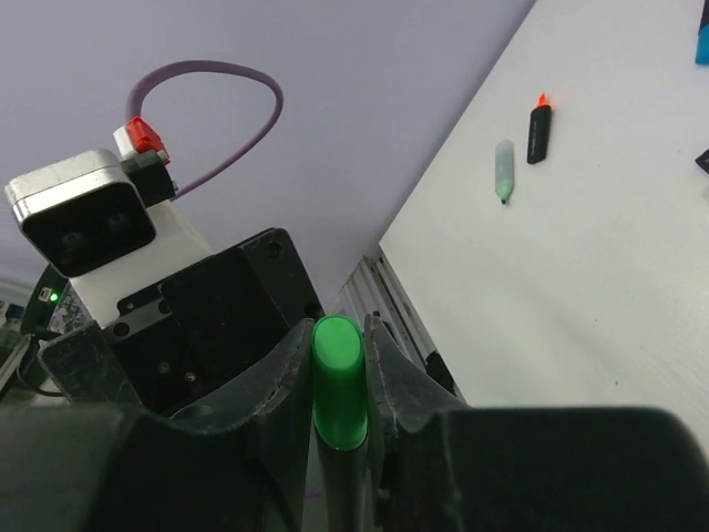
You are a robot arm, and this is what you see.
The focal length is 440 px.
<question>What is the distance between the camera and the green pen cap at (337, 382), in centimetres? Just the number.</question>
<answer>13</answer>
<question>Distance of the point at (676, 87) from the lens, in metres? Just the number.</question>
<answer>0.40</answer>
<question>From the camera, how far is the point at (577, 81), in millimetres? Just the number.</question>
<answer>519</answer>
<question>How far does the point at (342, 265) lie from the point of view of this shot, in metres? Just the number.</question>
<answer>0.85</answer>
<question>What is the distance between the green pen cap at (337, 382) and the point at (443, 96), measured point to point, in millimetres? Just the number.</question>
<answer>694</answer>
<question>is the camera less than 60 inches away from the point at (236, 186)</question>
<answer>yes</answer>
